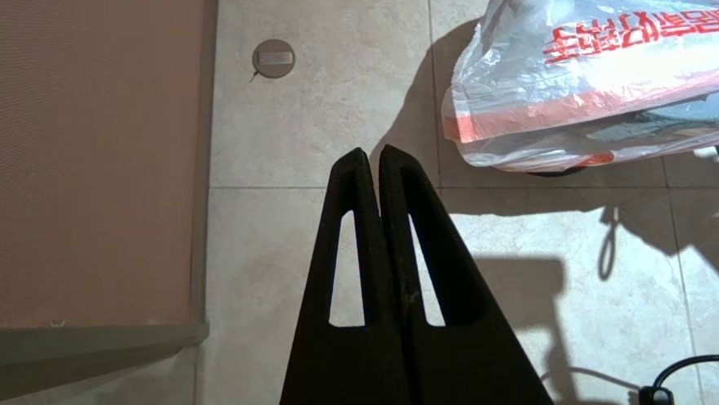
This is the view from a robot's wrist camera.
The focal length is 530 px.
Q1. Give me the depth of the point at column 595, row 18.
A1. ~17.2 inches.

Q2. I need to know: is the point at column 232, row 330 over 15 inches from the camera? Reply YES or NO.
A2. YES.

Q3. Let me know the depth of the point at column 474, row 194.
A3. ~28.5 inches.

